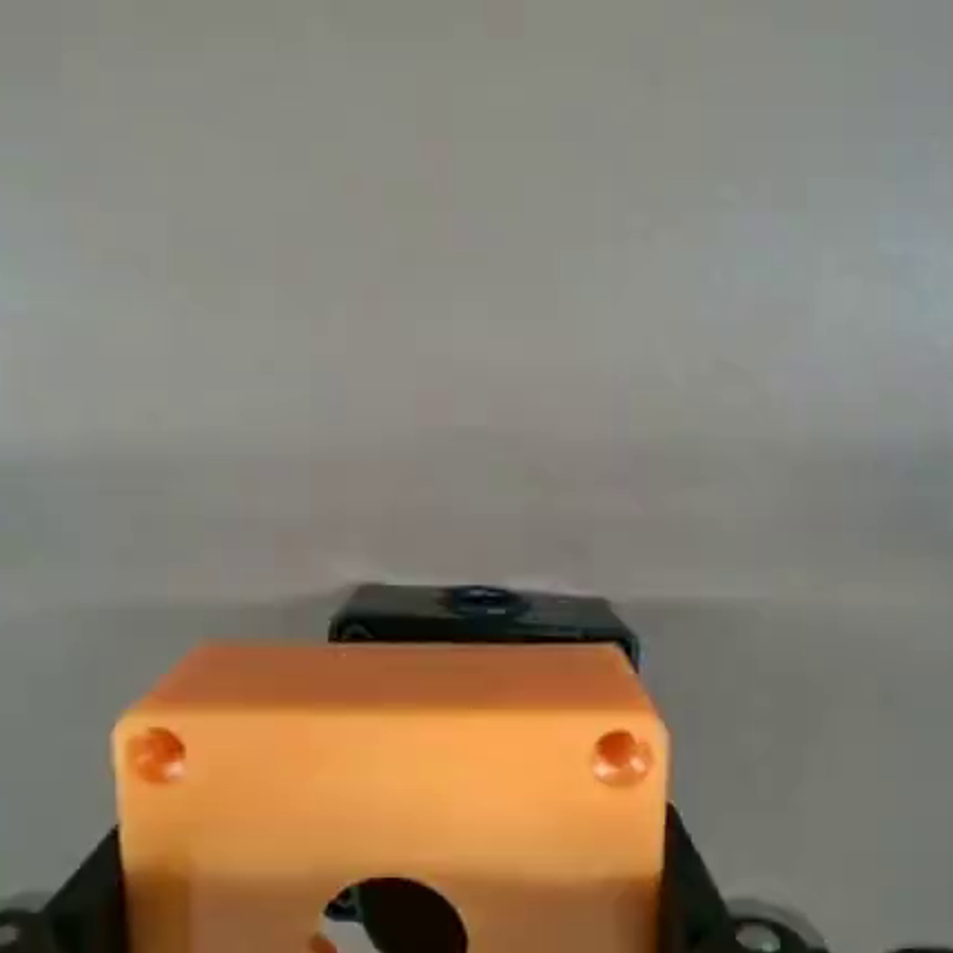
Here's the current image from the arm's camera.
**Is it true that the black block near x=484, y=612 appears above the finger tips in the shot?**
Yes.

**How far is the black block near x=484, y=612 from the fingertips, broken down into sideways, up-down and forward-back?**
The move is 0.6 in to the right, 1.1 in up and 1.9 in forward.

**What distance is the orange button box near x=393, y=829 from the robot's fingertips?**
The gap is 1.6 in.

